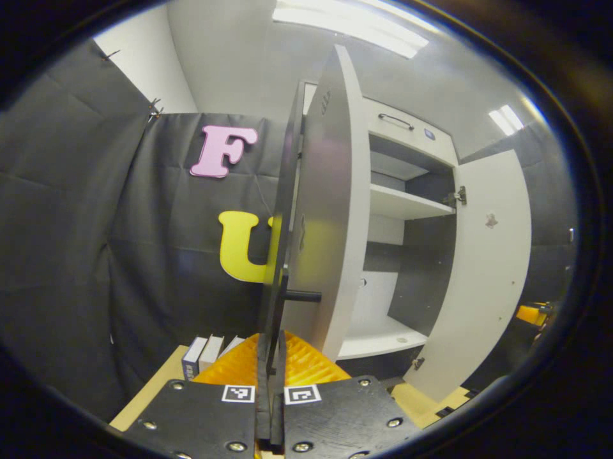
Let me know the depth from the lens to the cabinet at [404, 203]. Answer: 53.7 cm.
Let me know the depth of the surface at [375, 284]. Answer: 76.9 cm.
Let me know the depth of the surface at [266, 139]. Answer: 91.0 cm.
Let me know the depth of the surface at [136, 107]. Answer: 57.3 cm.
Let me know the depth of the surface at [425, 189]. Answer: 67.5 cm.
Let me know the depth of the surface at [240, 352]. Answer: 9.9 cm.
